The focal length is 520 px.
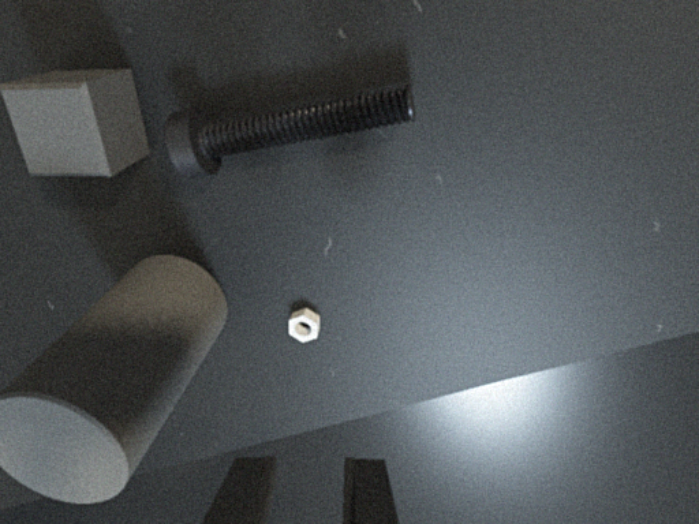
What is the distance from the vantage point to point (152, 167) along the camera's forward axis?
16.5cm

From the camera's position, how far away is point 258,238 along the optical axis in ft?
0.56

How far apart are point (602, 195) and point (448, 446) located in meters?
0.11

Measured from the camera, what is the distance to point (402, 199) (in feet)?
0.52

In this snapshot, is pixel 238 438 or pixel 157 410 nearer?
pixel 157 410

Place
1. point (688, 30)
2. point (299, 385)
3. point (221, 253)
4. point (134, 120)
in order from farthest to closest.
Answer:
point (299, 385)
point (221, 253)
point (134, 120)
point (688, 30)

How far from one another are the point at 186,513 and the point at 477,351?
0.554 ft

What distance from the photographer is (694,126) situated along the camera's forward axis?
0.447 ft

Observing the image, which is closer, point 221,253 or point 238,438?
point 221,253

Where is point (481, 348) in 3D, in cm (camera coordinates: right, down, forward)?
(4.5, 3.0, 17.9)

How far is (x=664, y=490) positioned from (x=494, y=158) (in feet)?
0.49

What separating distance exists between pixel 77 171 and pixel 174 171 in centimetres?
3.0

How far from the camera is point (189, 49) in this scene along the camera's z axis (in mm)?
146

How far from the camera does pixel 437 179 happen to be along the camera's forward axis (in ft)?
0.50

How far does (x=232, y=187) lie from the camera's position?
164 mm

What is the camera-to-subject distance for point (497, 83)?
0.454 feet

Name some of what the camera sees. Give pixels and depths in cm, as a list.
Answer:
- nut (302, 330): 18.4 cm
- bolt (212, 141): 14.4 cm
- cube (77, 122): 13.5 cm
- cylinder (109, 382): 12.9 cm

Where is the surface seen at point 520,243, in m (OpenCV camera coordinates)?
(0.052, -0.006, 0.159)
